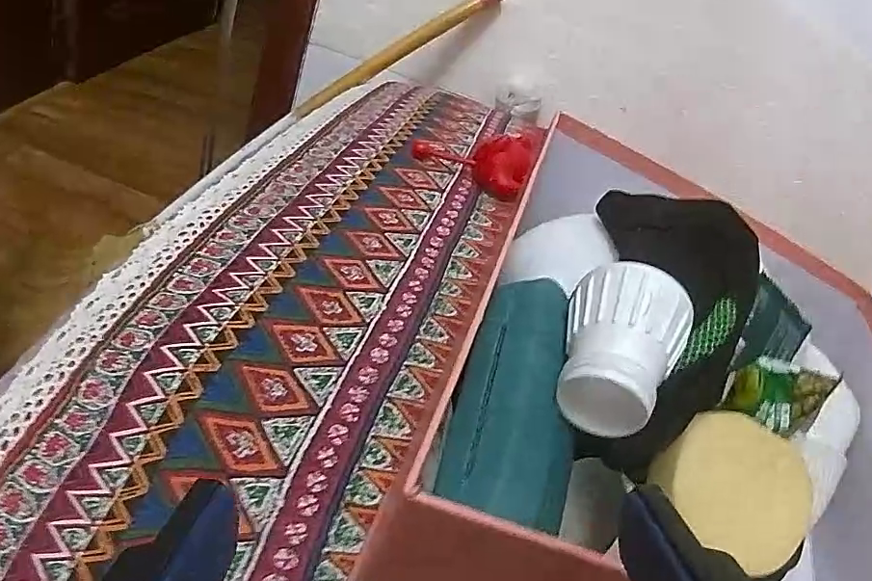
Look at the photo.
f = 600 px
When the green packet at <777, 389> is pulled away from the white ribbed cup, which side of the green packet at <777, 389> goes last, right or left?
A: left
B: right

A

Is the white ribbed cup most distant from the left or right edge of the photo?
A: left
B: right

A

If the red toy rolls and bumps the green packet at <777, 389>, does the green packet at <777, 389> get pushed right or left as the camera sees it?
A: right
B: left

A

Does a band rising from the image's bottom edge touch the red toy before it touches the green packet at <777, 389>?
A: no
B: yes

A

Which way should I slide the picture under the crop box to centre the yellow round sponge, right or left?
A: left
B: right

A

